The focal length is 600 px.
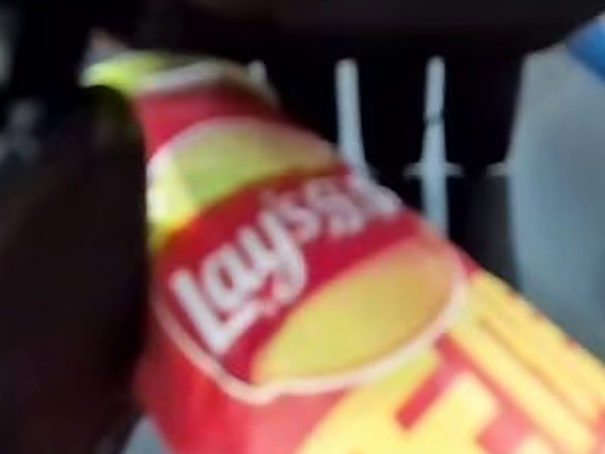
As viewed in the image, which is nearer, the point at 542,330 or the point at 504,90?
the point at 542,330

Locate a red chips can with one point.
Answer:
(397,433)

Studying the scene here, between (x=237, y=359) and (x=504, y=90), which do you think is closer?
(x=237, y=359)

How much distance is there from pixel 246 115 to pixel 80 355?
0.127 feet

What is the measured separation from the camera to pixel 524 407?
71 mm

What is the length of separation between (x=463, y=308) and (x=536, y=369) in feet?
0.039

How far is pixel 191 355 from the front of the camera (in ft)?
0.254

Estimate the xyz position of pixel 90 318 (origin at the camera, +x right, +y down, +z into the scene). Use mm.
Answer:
(-24, 10, 73)

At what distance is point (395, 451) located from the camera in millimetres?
70

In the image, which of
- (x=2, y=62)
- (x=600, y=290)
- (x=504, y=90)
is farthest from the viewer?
(x=600, y=290)

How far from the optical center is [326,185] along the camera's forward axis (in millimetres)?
84

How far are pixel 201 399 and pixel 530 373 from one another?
4.1 centimetres

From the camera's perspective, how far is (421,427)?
7.1cm

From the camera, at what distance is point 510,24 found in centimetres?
6.1

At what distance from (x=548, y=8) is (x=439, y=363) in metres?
0.043

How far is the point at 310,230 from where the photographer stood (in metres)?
0.080

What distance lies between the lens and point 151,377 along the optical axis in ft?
0.265

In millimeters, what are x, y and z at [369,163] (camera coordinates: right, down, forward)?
(13, -13, 117)
